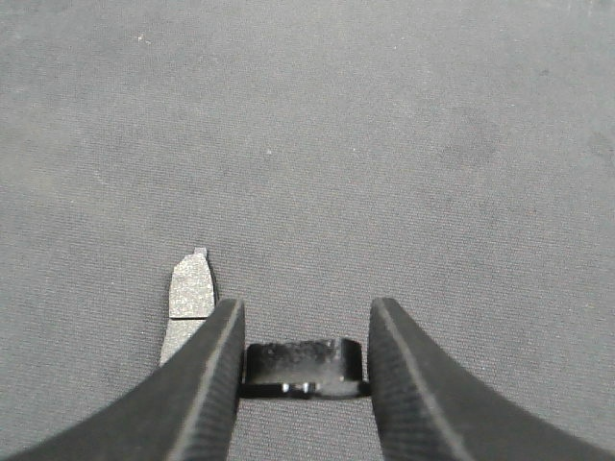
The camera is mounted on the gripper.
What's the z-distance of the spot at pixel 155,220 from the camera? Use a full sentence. Along the camera's viewing axis, the spot at pixel 155,220 is 0.378 meters out.
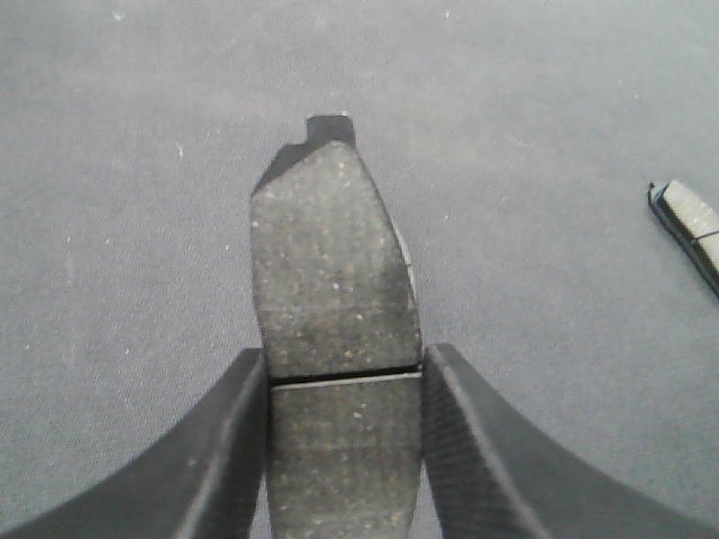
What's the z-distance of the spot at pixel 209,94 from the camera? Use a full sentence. Along the camera's viewing axis, the spot at pixel 209,94 is 0.406 meters out.
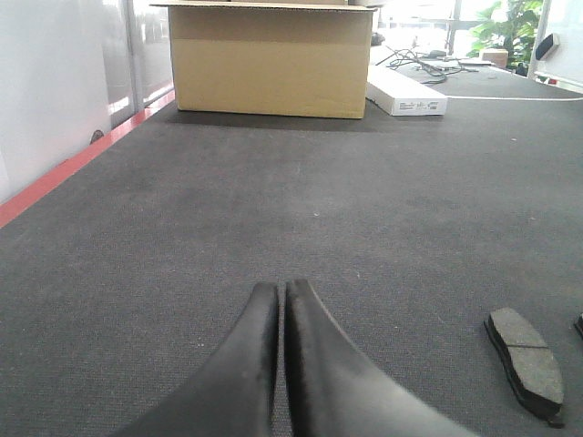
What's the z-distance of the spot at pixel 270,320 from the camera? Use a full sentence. Along the camera's viewing axis, the spot at pixel 270,320 is 0.100 meters out.
